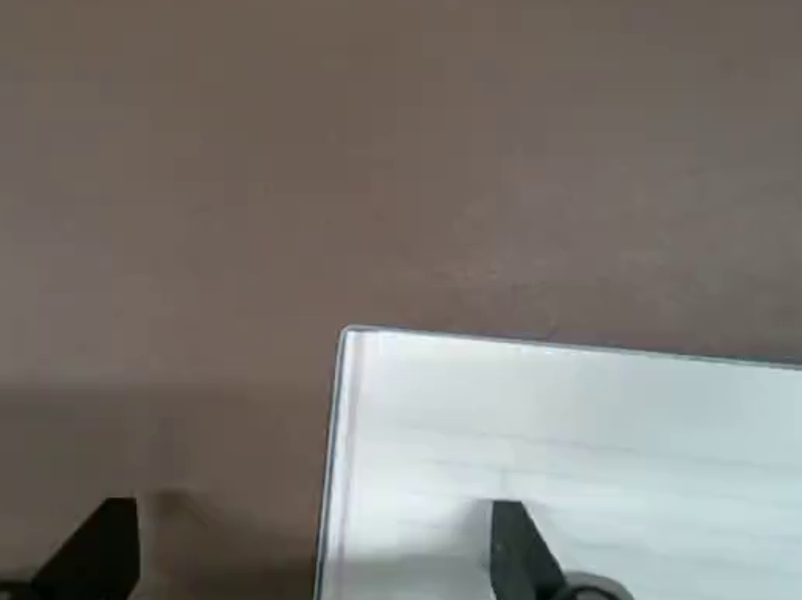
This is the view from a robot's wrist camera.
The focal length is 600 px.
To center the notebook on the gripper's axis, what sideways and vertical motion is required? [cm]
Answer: 8.8 centimetres right and 1.2 centimetres up
